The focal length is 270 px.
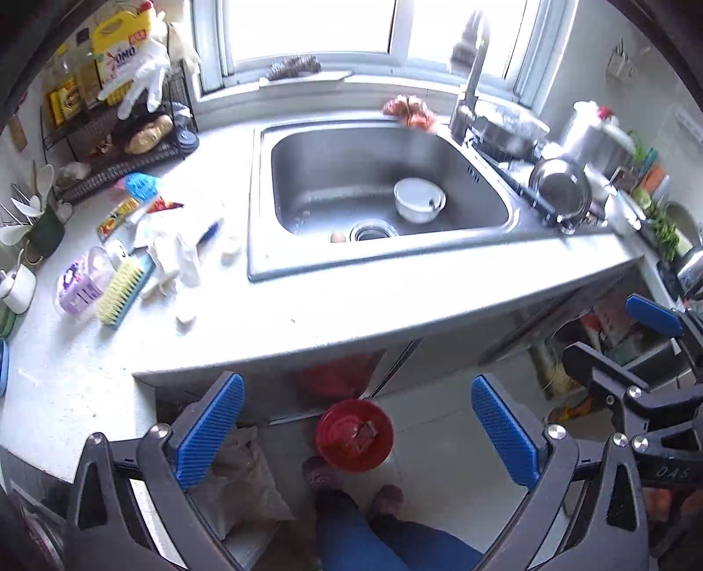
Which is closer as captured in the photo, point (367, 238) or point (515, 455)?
point (515, 455)

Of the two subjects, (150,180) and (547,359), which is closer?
(150,180)

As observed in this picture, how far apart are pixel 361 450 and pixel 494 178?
830 millimetres

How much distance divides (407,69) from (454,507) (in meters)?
1.42

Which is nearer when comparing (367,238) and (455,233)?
(455,233)

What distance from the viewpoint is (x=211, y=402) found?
3.14 inches

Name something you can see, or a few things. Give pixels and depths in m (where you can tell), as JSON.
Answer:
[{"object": "pale grey desk", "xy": [352, 308], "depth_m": 0.254}, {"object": "steel sink", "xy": [264, 198], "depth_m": 0.333}, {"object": "flat yellow-and-red snack wrapper", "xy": [119, 215]}, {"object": "crumpled white tissues", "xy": [169, 246], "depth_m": 0.244}, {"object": "round red plastic bin", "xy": [354, 435], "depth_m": 0.784}, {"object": "yellow-bristled scrub brush", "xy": [121, 290]}]

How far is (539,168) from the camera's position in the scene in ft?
1.29

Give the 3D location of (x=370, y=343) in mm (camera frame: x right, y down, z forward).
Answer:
(14, 47, 252)

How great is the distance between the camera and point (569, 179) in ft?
1.13

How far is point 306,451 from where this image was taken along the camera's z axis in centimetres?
80.3

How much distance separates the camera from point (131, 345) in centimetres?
20.9

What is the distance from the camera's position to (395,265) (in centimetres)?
28.6

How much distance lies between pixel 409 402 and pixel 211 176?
918mm

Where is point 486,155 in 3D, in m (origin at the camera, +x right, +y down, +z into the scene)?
(0.276, -0.293, 0.461)

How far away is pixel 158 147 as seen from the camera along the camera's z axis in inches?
13.66

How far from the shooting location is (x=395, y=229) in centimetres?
58.0

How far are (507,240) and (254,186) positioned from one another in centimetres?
36.4
